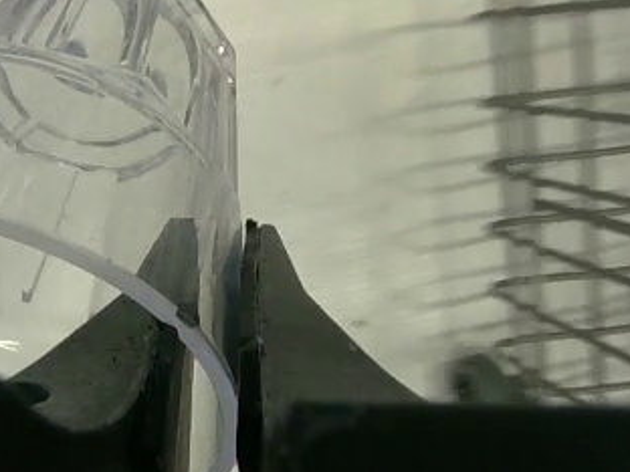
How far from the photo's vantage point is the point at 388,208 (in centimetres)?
39.9

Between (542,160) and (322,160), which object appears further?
(542,160)

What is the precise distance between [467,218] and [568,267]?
0.068 m

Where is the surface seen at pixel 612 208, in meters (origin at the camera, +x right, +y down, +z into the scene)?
(0.162, -0.016, 0.442)

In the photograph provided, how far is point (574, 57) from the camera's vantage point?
1.366 feet

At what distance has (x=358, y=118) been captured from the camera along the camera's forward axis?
0.385m

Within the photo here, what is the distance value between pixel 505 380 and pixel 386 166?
12.3 centimetres

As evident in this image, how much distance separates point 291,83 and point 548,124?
0.466ft

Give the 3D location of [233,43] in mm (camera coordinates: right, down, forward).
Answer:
(-38, -90, 358)

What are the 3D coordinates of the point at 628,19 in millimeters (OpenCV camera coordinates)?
(170, -118, 425)

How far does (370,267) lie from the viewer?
40.1cm

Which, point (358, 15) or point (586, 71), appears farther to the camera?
point (586, 71)

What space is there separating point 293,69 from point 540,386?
0.720 ft

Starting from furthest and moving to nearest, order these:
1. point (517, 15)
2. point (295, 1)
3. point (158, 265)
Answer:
point (517, 15)
point (295, 1)
point (158, 265)

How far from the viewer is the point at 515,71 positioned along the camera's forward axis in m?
0.407

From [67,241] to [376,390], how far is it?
4.5cm

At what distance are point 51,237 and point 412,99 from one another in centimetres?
31.2

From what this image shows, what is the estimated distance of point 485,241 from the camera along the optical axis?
420mm

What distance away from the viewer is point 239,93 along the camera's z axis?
364 millimetres

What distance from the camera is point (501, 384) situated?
1.337 feet

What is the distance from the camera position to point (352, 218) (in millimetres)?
393

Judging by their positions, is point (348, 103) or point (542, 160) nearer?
point (348, 103)

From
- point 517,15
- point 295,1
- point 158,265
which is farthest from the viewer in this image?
point 517,15
